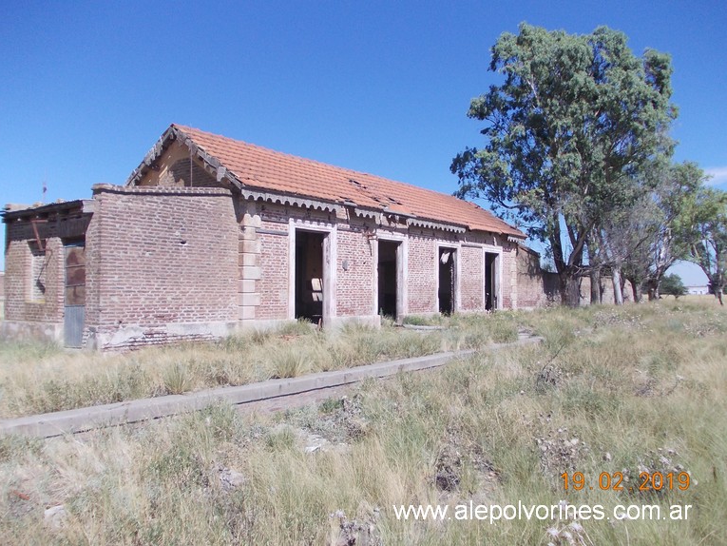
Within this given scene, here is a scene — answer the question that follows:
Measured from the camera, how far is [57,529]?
125 inches

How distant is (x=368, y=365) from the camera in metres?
8.29

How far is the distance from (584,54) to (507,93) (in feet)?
11.6

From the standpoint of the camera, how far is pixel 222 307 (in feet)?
37.0

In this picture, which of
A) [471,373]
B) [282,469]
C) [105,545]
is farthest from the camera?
[471,373]

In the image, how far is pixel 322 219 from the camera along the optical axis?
13429 millimetres

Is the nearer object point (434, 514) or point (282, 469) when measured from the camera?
point (434, 514)

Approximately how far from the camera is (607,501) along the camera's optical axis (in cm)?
327

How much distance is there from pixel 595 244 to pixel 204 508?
26349mm

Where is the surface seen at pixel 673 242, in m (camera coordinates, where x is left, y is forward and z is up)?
(-20.44, 32.46, 2.04)

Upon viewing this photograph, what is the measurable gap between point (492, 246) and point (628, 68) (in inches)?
408

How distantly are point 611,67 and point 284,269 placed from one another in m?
19.0

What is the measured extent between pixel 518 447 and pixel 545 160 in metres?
21.5

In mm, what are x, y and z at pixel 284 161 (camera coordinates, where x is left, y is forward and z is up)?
(2402, 14959, 3398)

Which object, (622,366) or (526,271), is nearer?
(622,366)

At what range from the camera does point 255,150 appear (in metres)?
14.3

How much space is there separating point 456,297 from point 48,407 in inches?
603

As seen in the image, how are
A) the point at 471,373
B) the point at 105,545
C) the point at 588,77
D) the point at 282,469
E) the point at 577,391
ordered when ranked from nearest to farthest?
the point at 105,545, the point at 282,469, the point at 577,391, the point at 471,373, the point at 588,77

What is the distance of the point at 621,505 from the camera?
3168 mm

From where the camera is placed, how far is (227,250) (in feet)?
37.4

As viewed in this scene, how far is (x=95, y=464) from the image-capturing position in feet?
13.7

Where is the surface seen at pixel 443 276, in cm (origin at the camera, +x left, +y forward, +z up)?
(-351, 2163, -15)

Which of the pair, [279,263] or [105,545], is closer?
[105,545]
